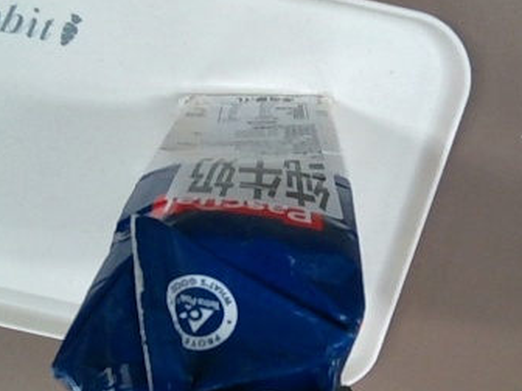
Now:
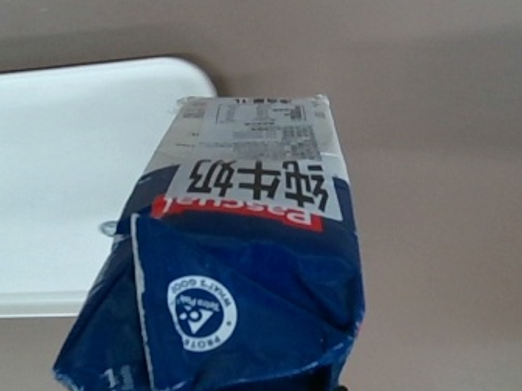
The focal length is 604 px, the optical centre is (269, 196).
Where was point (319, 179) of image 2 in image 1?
moved
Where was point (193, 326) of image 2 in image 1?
moved
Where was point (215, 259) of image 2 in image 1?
moved
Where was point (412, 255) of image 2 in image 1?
out of view
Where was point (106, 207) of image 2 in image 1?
hidden
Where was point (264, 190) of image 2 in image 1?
moved
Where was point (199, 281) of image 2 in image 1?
moved
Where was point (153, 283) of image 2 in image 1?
moved
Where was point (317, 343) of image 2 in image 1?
moved
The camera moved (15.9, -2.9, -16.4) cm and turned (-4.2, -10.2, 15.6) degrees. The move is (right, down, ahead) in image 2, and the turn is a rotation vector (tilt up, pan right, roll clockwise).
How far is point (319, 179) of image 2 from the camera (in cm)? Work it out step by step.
Same point in image 1: it moved, so can't triangulate
Estimated depth ≈ 19.0 cm
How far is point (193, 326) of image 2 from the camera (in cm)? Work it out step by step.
Same point in image 1: it moved, so can't triangulate
Estimated depth ≈ 13.2 cm
